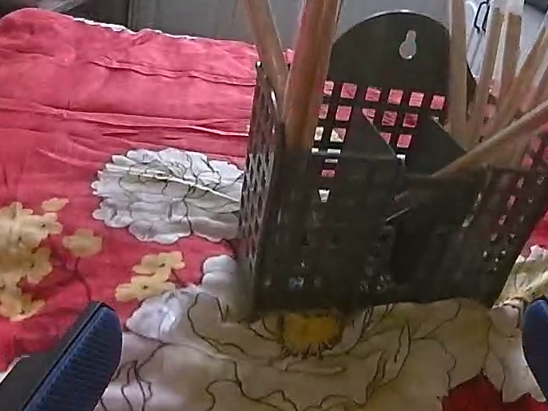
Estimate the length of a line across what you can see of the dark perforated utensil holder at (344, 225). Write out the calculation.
True size ≈ 16.7 cm
Edge pixels: (392, 13), (405, 301)
Size in pixels = √((405 - 392)² + (301 - 13)²) = 288 px
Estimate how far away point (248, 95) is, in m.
0.491
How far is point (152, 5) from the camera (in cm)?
182.8
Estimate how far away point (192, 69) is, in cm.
52.9
